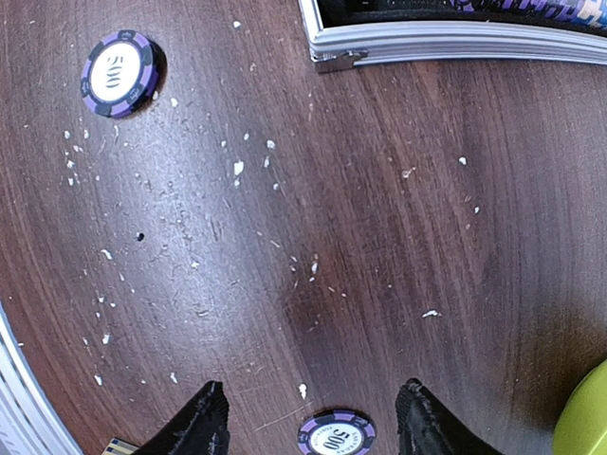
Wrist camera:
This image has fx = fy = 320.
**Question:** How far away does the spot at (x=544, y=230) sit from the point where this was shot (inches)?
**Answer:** It's roughly 4.9 in from the lens.

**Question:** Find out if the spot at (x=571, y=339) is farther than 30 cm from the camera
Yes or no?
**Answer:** No.

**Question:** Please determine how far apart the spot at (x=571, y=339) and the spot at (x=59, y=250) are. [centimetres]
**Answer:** Estimated: 28.3 cm.

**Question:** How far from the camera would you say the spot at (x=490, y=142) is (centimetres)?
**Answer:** I'd say 11.9 cm.

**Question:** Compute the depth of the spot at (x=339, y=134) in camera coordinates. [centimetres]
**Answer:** Its depth is about 12.0 cm.

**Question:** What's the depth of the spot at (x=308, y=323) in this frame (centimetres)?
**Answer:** I'd estimate 13.2 cm.

